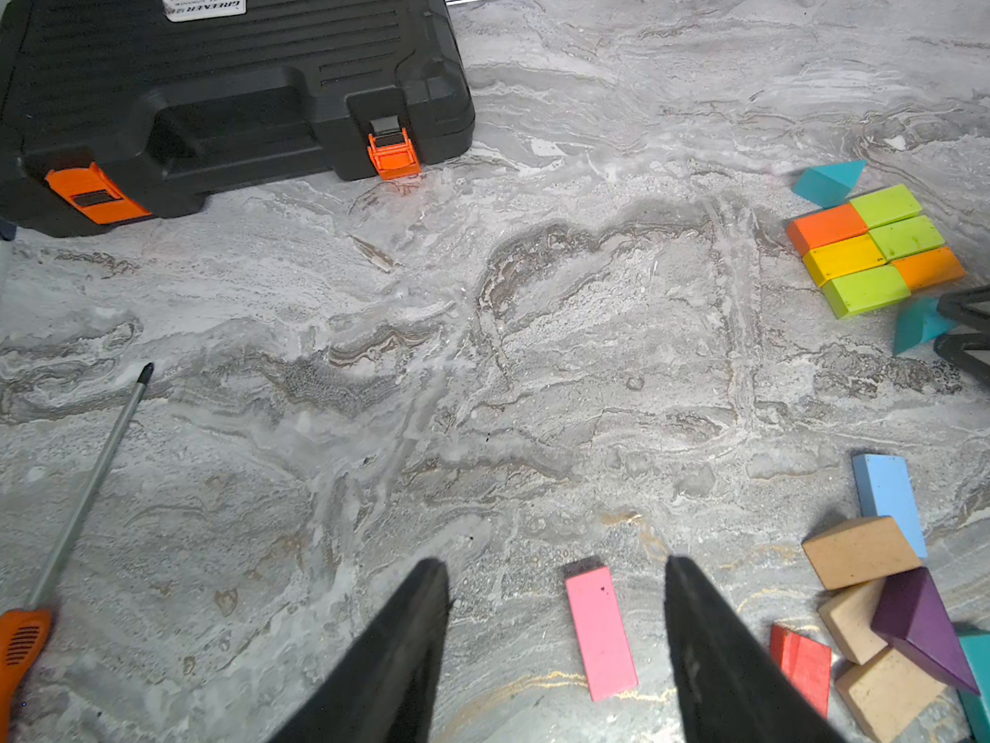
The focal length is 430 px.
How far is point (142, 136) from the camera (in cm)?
32.1
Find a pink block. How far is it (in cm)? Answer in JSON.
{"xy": [600, 632], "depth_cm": 26.1}
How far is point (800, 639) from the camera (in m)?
0.261
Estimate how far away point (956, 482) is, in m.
0.312
